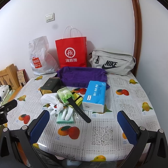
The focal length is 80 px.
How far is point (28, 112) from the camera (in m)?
0.331
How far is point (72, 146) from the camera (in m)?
0.218
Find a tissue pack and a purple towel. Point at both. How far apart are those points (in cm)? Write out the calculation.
Tissue pack: pixel (94, 97), depth ≈ 32.3 cm
Purple towel: pixel (82, 77), depth ≈ 55.5 cm
Difference in the image plane ≈ 12.3 cm
Depth difference = 55.5 − 32.3 = 23.2 cm
Total distance = √(difference in the image plane² + depth difference²) = √(12.3² + 23.2²) = 26.3 cm
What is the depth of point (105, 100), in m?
0.383
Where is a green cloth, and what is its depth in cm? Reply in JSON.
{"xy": [64, 121], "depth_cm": 28.9}
